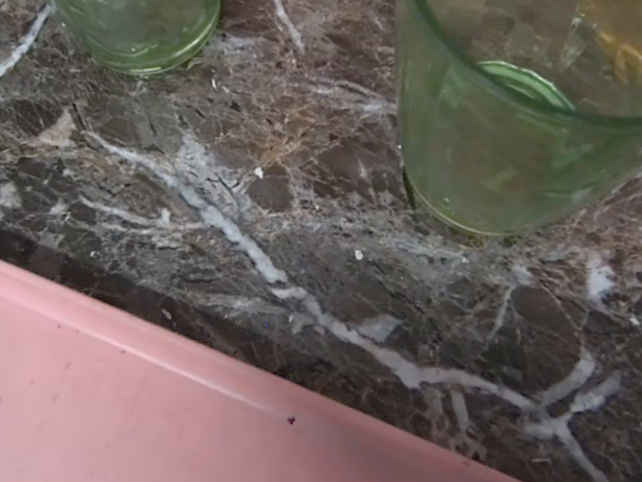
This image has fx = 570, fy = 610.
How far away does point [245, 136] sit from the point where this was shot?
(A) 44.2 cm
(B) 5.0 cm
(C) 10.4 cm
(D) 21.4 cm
D
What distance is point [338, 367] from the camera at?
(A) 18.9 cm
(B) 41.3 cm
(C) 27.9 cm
A
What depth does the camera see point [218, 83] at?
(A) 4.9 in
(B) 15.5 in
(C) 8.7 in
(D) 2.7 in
C
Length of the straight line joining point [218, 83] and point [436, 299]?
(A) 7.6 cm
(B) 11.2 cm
B
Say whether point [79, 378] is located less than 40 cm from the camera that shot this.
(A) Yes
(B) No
A
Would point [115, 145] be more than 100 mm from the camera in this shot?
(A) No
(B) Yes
B
